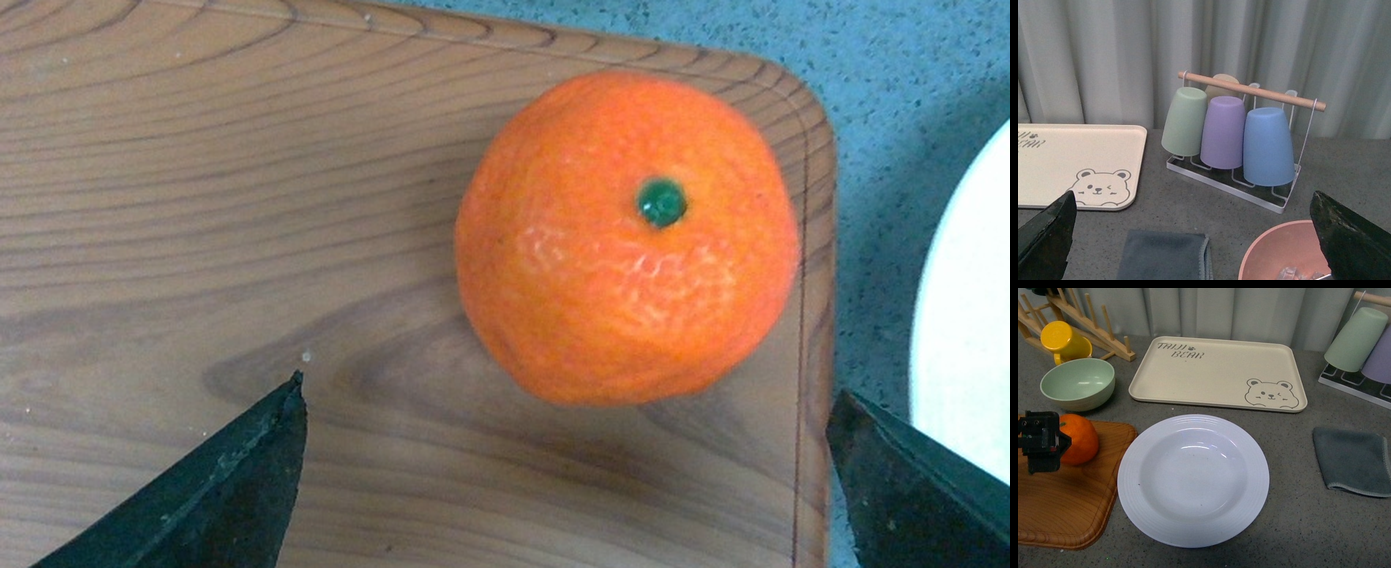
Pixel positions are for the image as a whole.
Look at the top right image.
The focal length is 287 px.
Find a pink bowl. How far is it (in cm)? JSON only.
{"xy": [1286, 261], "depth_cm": 33.4}
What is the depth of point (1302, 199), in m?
0.49
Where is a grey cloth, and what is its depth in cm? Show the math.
Position in the image: (1164, 268)
Endpoints: (1119, 266), (1211, 266)
Size in pixels = 1211 - 1119 = 92 px
Actual size ~ 12.2 cm
Distance = focal length * actual size / size in pixels = 287 * 12.2 / 92 = 38.1 cm
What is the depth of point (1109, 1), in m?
0.56
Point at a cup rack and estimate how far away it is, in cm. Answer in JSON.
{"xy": [1256, 91], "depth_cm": 46.8}
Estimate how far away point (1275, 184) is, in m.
0.43
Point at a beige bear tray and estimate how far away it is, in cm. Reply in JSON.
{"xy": [1036, 163], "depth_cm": 59.0}
